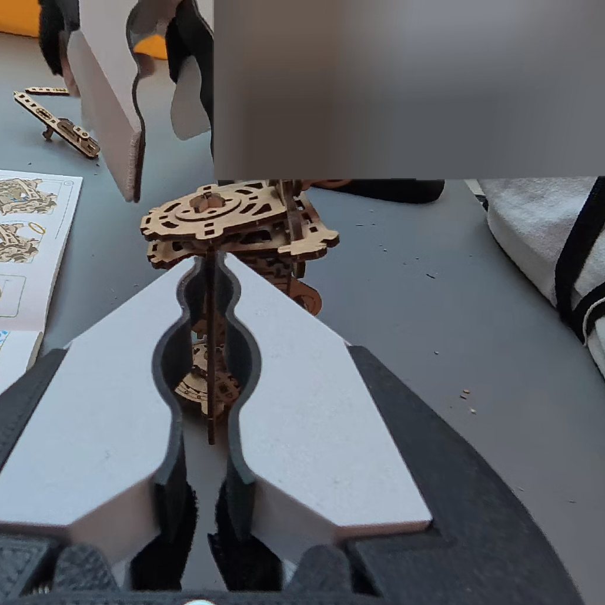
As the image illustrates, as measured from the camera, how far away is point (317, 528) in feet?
0.217

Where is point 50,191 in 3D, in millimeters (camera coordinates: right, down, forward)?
(-168, -74, 289)

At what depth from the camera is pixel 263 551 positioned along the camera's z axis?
0.169m

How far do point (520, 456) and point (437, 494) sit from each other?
18.9cm

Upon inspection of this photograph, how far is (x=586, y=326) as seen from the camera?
306 millimetres

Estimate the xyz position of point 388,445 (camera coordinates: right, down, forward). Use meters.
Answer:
(0.013, 0.023, 0.079)

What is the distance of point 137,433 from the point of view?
0.074 metres

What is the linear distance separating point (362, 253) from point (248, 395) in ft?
0.846

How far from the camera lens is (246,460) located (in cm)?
7.2

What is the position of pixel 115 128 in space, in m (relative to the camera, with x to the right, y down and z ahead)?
(-0.072, -0.067, 0.170)

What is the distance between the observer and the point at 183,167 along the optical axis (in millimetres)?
359

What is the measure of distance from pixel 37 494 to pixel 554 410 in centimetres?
26.4

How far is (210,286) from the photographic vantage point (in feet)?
0.474

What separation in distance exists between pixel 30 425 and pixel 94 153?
0.312m

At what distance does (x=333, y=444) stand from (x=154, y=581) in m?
0.115

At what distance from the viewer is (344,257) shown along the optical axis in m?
0.324

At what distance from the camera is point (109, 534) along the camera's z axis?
0.207 ft
